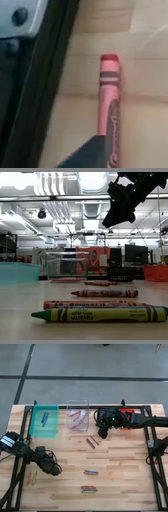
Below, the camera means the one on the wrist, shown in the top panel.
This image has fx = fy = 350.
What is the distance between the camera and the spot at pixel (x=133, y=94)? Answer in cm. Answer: approximately 14.6 centimetres
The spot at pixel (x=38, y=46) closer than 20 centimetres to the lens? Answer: yes
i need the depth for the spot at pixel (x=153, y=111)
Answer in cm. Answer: approximately 13.8 centimetres
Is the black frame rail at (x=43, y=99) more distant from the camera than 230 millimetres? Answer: no
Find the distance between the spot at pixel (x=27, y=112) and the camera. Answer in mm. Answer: approximately 155 millimetres
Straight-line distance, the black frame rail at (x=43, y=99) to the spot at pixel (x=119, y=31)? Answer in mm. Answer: approximately 48 millimetres
